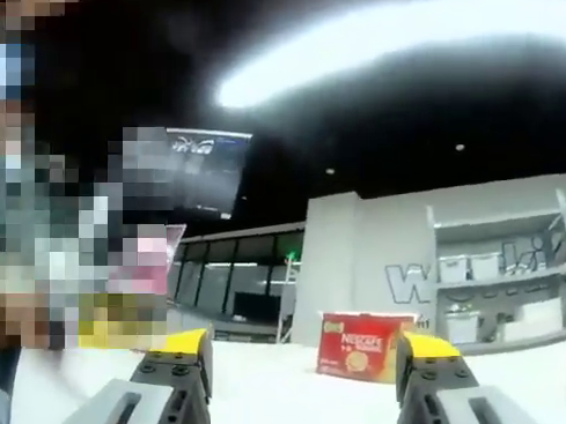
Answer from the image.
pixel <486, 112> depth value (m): 1.57
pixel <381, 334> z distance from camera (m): 0.48
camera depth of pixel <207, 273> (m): 5.09
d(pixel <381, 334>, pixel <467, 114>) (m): 2.27
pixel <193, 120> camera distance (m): 2.48
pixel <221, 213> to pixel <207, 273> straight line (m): 4.74
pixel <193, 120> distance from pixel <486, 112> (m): 3.03
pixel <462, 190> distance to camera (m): 2.44
